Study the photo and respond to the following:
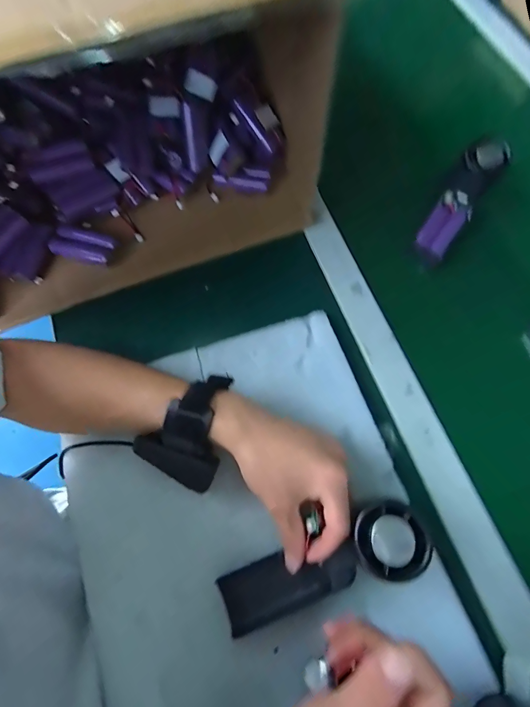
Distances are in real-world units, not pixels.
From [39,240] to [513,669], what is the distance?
58.2 centimetres

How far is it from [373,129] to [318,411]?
0.730 metres

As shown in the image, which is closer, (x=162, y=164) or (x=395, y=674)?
(x=395, y=674)

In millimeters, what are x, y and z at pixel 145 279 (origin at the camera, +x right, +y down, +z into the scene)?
(-132, -82, 389)

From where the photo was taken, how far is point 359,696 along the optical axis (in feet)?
0.612

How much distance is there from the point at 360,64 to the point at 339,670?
2.987 ft

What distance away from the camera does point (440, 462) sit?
349 mm

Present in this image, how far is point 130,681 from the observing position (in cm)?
26.2

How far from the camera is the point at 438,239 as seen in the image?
0.412m

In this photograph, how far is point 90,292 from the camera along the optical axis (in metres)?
0.381

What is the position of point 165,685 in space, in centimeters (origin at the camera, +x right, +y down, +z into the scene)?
(-7.3, 24.4, 26.0)

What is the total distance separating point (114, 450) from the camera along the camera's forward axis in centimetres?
32.6

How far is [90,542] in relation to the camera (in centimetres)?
30.5

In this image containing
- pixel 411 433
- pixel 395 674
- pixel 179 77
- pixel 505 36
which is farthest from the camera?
pixel 505 36

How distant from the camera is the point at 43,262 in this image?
0.383 m

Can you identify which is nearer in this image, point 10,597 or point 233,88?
point 10,597

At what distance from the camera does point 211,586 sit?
0.917 ft

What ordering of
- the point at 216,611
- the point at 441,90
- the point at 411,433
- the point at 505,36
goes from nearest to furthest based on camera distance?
the point at 216,611 < the point at 411,433 < the point at 505,36 < the point at 441,90

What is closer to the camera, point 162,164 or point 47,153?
point 47,153

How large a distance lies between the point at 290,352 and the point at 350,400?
0.250 feet

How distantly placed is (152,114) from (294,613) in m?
0.500

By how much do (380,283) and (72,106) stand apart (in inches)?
30.25

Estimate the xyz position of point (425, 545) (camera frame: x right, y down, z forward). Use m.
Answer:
(0.114, 0.136, 0.250)
